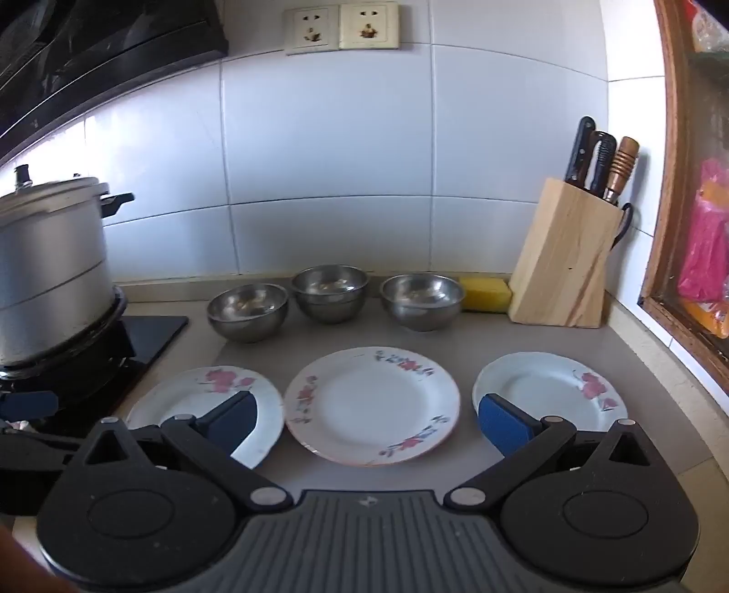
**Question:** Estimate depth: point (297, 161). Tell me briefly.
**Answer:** It's roughly 47.4 cm from the lens.

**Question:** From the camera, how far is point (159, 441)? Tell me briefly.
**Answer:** Roughly 7.4 cm from the viewpoint.

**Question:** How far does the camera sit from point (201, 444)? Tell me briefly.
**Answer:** The camera is 7.3 cm from point (201, 444).

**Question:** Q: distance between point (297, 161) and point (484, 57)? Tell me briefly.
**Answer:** The distance is about 33.6 cm.

